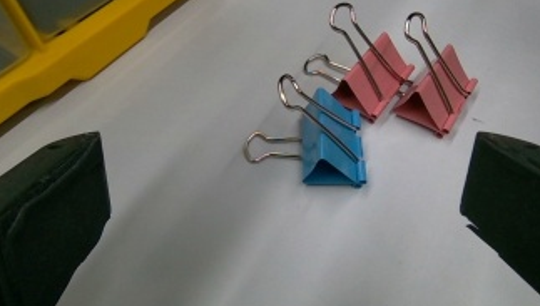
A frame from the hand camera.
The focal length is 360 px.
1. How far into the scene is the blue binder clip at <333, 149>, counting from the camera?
15.7 cm
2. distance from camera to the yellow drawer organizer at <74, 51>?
19.5 cm
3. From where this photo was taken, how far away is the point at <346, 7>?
24.8 cm
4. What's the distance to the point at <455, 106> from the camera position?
18.3 cm
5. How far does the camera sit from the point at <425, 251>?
14.6 cm
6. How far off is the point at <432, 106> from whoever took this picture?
17.3 cm
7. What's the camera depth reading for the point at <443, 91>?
17.6 cm
